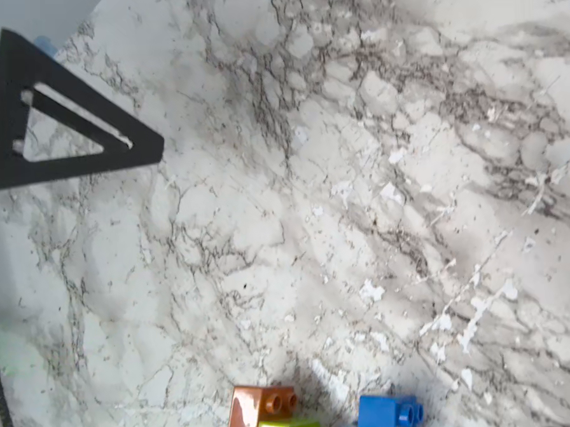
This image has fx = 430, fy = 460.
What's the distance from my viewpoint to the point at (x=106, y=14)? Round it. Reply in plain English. The point at (x=106, y=14) appears at a camera distance of 53 centimeters.
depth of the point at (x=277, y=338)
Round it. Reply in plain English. Measured from the camera, the point at (x=277, y=338) is 28 centimeters away.
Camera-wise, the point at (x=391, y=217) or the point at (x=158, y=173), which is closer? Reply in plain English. Measured from the camera, the closer of the point at (x=391, y=217) and the point at (x=158, y=173) is the point at (x=391, y=217).
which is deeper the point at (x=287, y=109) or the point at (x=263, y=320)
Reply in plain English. Comparing how far the point at (x=287, y=109) and the point at (x=263, y=320) are from the camera, the farther is the point at (x=287, y=109).
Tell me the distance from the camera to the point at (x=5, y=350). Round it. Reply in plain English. The point at (x=5, y=350) lies at roughly 44 centimeters from the camera.
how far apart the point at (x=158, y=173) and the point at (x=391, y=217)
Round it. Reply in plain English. The point at (x=158, y=173) and the point at (x=391, y=217) are 22 centimeters apart.
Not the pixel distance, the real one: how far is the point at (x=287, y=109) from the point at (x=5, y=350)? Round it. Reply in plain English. The point at (x=287, y=109) and the point at (x=5, y=350) sit about 31 centimeters from each other.
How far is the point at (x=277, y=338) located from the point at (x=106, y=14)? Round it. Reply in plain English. The estimated distance from the point at (x=106, y=14) to the point at (x=277, y=338) is 41 centimeters.
